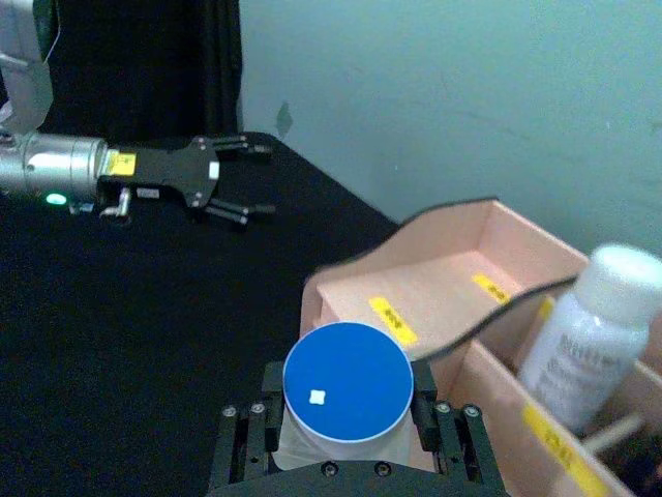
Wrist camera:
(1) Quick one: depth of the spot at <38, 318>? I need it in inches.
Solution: 15.2 inches
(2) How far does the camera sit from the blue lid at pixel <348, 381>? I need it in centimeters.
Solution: 14.4 centimeters
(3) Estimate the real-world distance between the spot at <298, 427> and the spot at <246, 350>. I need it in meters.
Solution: 0.247 meters
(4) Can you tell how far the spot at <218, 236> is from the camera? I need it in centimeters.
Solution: 53.2 centimeters
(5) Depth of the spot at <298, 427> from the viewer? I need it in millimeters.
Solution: 141 millimeters
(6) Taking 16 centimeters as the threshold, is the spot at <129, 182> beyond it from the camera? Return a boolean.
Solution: true
